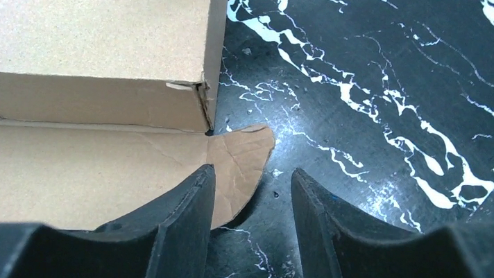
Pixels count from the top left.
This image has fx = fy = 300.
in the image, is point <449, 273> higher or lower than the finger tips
In the image, point <449, 273> appears lower than the finger tips.
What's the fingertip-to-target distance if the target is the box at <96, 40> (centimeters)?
About 9.4cm from the box at <96, 40>.
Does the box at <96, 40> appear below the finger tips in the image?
No.
